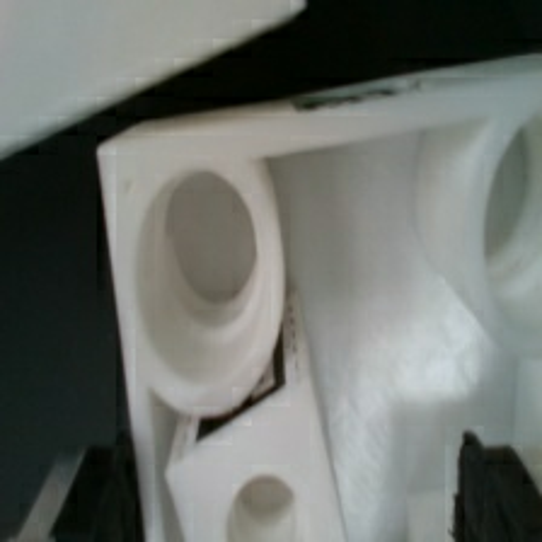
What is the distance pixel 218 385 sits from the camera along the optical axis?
0.10 metres

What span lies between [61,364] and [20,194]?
0.092 feet

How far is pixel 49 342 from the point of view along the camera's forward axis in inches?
4.19

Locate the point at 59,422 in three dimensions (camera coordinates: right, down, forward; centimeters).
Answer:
(-6.3, 2.5, 11.1)

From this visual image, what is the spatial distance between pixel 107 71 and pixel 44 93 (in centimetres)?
1.3

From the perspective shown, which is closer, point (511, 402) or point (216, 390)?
point (216, 390)

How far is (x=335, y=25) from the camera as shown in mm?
97

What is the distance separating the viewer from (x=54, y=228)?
0.10 meters

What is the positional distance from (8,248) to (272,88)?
74mm

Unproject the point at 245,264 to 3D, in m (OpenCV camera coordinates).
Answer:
(-0.008, 0.000, 0.106)

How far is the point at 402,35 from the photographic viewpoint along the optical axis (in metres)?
0.10

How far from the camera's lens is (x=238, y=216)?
0.10 metres

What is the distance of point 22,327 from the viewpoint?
105mm

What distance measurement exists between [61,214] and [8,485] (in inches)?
1.98

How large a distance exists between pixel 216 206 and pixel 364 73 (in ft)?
0.14

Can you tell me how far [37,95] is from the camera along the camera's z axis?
0.252 feet

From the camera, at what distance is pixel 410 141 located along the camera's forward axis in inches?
4.07

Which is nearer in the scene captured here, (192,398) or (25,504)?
(192,398)

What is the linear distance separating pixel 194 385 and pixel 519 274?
9.1 centimetres

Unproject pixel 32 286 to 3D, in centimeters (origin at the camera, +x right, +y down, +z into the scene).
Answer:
(-6.5, 0.3, 10.3)
